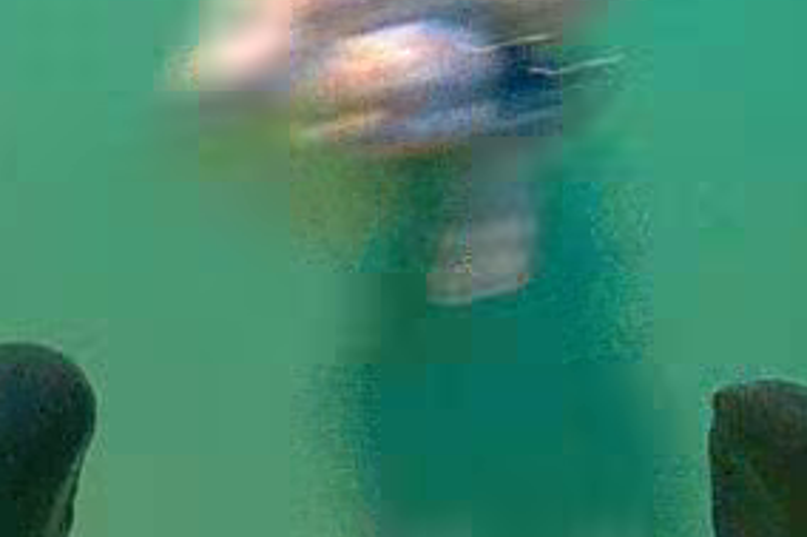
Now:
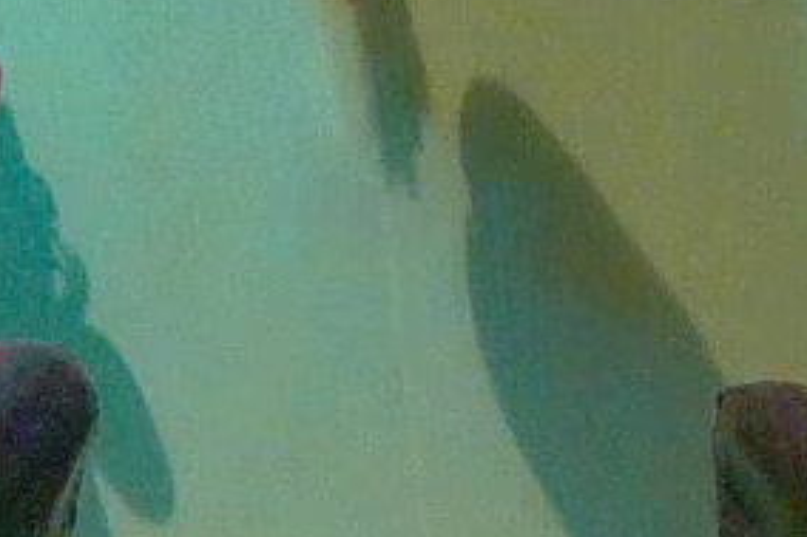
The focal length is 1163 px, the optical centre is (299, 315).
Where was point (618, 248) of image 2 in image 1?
out of view
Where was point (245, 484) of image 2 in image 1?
out of view
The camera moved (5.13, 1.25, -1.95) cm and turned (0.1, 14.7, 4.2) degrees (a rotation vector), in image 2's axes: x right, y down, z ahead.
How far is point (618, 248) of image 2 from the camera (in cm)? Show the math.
Match in image 1: out of view, so can't triangulate
Depth ≈ 24.4 cm
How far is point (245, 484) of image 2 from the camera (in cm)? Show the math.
Match in image 1: out of view, so can't triangulate
Depth ≈ 24.2 cm
